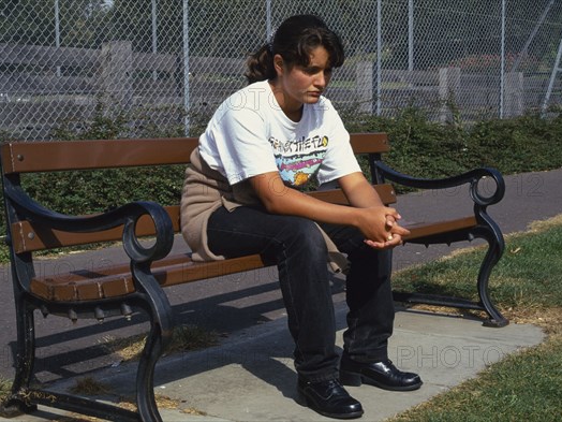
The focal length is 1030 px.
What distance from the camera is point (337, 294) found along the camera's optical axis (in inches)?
244

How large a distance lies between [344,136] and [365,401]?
1.15m

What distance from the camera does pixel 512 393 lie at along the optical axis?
13.1ft

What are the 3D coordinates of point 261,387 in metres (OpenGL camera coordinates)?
(-0.08, -0.71, -4.17)

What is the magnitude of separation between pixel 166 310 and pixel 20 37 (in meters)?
5.15

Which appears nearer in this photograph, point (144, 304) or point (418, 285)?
point (144, 304)

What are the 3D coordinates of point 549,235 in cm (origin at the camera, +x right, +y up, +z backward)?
(199, -18, -764)

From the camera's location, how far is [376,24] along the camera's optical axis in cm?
1182

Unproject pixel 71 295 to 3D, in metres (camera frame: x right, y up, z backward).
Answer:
(-0.72, -0.29, -3.55)

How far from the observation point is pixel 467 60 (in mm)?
14297

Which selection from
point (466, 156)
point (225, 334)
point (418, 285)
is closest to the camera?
point (225, 334)

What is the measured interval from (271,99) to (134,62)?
4842 millimetres

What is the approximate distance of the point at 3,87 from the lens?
7783 millimetres

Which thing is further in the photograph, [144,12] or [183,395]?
[144,12]

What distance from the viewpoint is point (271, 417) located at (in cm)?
379

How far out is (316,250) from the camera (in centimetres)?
375

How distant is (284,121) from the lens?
411 centimetres

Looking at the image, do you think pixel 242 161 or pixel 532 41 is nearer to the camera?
pixel 242 161

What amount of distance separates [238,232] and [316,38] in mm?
800

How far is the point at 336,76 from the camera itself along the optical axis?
37.4ft

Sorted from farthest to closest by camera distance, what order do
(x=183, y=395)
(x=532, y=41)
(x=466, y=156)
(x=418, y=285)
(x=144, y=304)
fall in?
(x=532, y=41) → (x=466, y=156) → (x=418, y=285) → (x=183, y=395) → (x=144, y=304)

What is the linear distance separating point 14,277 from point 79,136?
4.38m

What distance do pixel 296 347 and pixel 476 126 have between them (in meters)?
9.78
